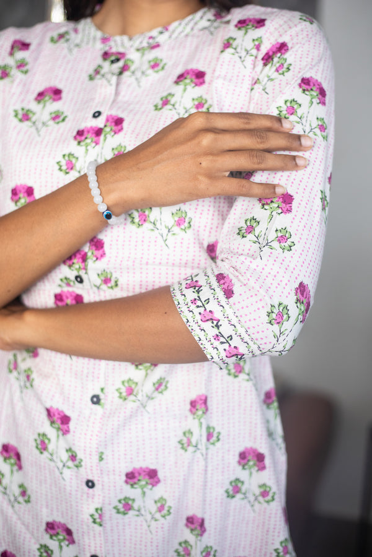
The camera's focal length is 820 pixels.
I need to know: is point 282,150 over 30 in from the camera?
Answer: No
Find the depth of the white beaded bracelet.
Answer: 26.4 in
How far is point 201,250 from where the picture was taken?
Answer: 27.5 in
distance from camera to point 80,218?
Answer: 26.7 in
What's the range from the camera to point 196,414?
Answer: 28.5 in
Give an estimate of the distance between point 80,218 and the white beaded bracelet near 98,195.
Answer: 1.0 in
